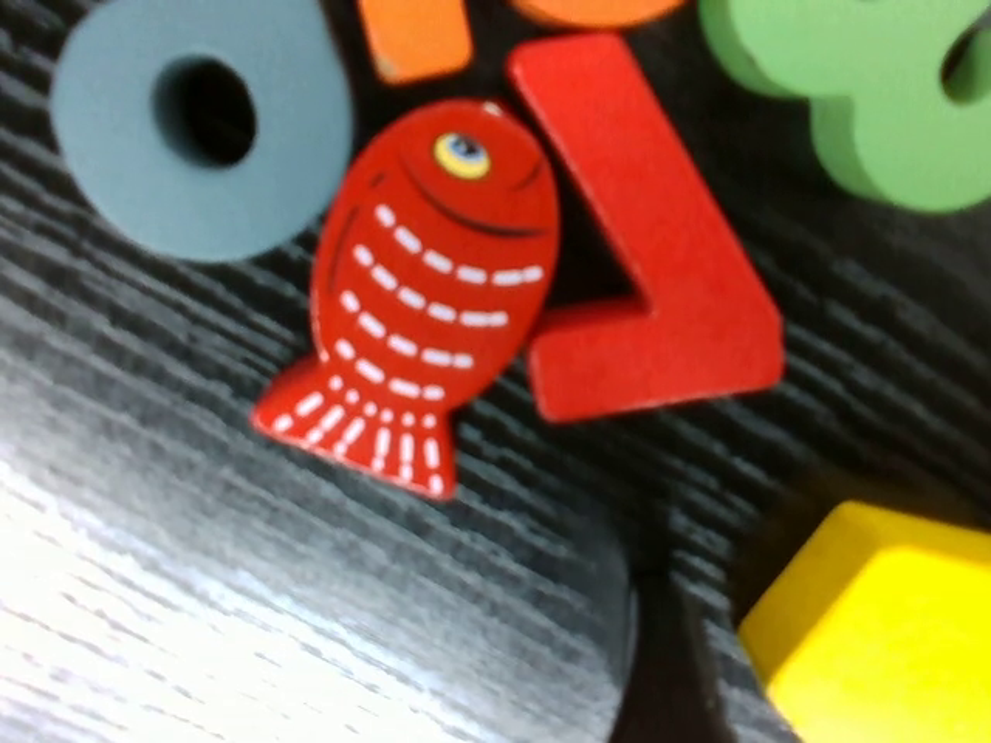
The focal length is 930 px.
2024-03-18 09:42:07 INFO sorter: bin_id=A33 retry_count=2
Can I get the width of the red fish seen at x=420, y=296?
2.3cm
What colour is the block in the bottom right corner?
The block in the bottom right corner is yellow.
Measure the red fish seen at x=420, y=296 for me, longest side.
4.0cm
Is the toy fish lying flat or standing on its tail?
The toy fish is lying flat on the surface.
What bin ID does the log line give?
The bin ID is A33.
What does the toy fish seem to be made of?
It seems to be made of painted wood.
